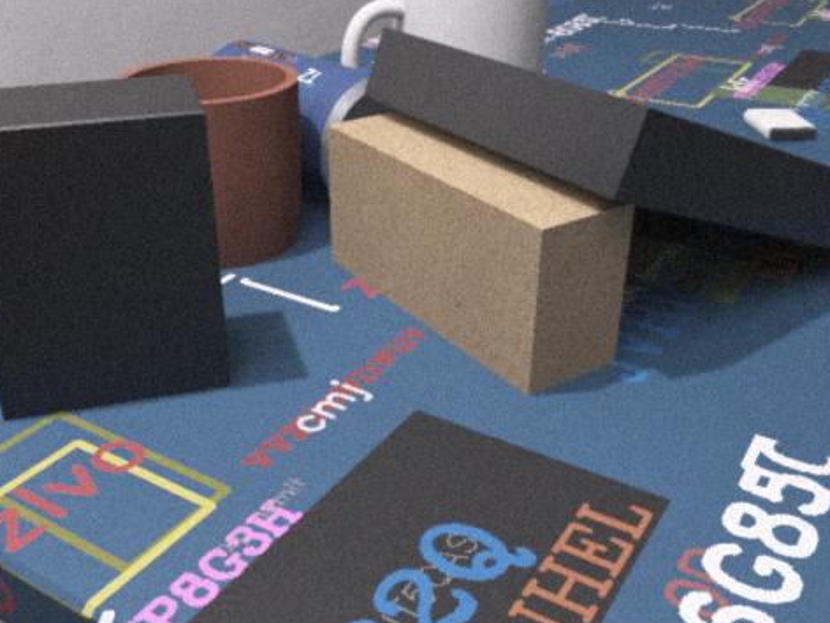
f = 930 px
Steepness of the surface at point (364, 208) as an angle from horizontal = 90 degrees
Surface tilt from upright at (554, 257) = 0 degrees
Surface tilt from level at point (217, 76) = 90 degrees
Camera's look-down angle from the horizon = 28 degrees
